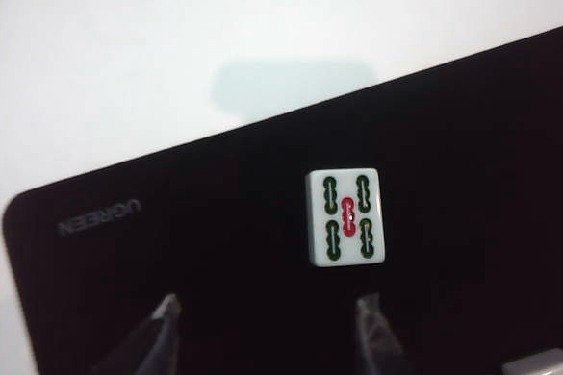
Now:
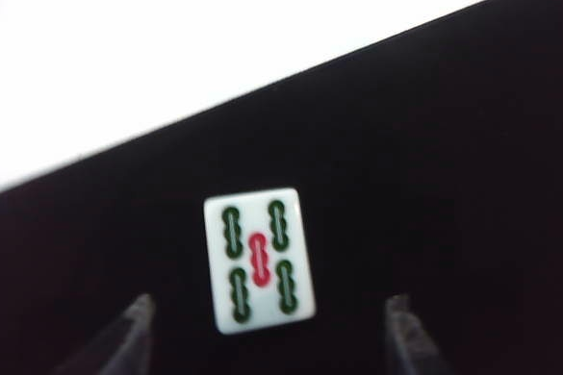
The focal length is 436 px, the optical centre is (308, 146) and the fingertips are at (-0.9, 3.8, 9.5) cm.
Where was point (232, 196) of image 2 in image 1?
[331, 169]
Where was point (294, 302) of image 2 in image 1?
[371, 249]
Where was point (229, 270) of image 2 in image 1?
[326, 221]
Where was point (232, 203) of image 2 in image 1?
[331, 174]
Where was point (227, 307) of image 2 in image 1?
[323, 247]
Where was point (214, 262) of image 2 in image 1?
[315, 215]
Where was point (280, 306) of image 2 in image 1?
[361, 251]
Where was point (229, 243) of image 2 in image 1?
[327, 202]
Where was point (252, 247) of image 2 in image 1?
[344, 207]
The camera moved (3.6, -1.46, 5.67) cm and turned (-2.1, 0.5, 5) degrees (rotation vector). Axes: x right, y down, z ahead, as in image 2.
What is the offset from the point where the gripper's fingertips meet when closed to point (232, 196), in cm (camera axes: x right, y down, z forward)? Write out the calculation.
Same point in image 1: (331, 169)
Lens distortion: small
Corrected for the turn = (331, 169) rotated by (2.1, -0.5, -5) degrees = (328, 151)
Parallax in x = 328 - 232 = 96 px
Pixels from centre = 328 - 308 = 20 px
Depth = (focal length * move right - pixels from centre * move ahead) / parallax = (436 * 3.6 - 20 * 5.67) / 96 = (1569.6 - 113.4) / 96 = 1456.2 / 96 = 15.2 cm
Right of the camera = (x - centre x) * depth / focal length = (232 - 308) * 15.2 / 436 = -2.6 cm
Down from the camera = (y - centre y) * depth / focal length = (196 - 146) * 15.2 / 436 = 1.7 cm
Offset = (right, down, depth) - fingertips = (-2.6, 1.7, 15.2) - (-0.9, 3.8, 9.5) = (-1.7, -2.1, 5.7) cm
Would the fingertips close on that exact spot? no
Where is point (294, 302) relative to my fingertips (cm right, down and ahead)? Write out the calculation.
Same point in image 1: (371, 249)
Lens distortion: small
Corrected for the turn = (371, 249) rotated by (2.1, -0.5, -5) degrees = (375, 227)
Parallax in x = 375 - 294 = 81 px
Pixels from centre = 375 - 308 = 67 px
Depth = (focal length * move right - pixels from centre * move ahead) / parallax = (436 * 3.6 - 67 * 5.67) / 81 = (1569.6 - 379.89) / 81 = 1189.71 / 81 = 14.7 cm
Right of the camera = (x - centre x) * depth / focal length = (294 - 308) * 14.7 / 436 = -0.5 cm
Down from the camera = (y - centre y) * depth / focal length = (302 - 146) * 14.7 / 436 = 5.3 cm
Offset = (right, down, depth) - fingertips = (-0.5, 5.3, 14.7) - (-0.9, 3.8, 9.5) = (0.4, 1.5, 5.2) cm
Would the fingertips close on that exact spot? no
